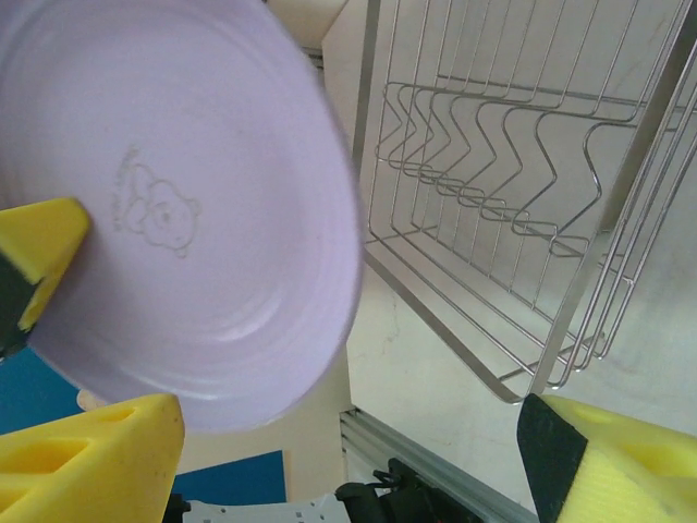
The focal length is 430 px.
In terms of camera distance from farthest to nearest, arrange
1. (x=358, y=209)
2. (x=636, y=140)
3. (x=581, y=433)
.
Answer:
1. (x=636, y=140)
2. (x=358, y=209)
3. (x=581, y=433)

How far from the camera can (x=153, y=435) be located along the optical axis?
0.265ft

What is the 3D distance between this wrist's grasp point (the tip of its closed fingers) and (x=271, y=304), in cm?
8.8

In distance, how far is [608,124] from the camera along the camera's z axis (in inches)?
12.11

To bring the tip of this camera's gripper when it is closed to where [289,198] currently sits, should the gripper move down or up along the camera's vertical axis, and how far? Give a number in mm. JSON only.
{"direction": "up", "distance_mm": 57}

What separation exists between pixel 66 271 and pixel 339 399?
2.417 feet

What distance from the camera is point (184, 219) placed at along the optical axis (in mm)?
184

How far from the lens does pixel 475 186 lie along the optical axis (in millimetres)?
448

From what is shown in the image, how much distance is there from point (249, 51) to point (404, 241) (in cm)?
47.6

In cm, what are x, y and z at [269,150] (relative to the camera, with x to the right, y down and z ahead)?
(-2.8, -4.0, 15.4)

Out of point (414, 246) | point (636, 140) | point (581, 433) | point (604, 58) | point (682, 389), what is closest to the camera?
point (581, 433)

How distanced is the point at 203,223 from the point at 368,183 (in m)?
0.53

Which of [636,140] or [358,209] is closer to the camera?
[358,209]

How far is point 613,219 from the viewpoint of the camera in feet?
0.83

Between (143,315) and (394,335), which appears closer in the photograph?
(143,315)

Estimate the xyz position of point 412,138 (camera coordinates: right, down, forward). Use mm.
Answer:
(86, -160, 560)

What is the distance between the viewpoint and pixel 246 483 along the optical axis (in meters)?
0.79

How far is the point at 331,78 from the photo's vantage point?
0.80m

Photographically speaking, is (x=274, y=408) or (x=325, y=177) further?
(x=274, y=408)

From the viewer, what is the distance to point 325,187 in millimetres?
141

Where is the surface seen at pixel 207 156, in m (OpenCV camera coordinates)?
(-0.055, -0.042, 0.170)

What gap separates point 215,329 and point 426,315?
38.1 centimetres

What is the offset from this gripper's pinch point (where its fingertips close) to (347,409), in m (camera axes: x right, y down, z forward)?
(0.002, 0.272, 0.790)

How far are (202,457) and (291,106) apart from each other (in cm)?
77.6

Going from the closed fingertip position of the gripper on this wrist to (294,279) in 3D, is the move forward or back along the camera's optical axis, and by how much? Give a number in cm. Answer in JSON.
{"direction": "forward", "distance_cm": 7.2}

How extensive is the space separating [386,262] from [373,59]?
0.30m

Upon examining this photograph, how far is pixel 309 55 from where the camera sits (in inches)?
33.86
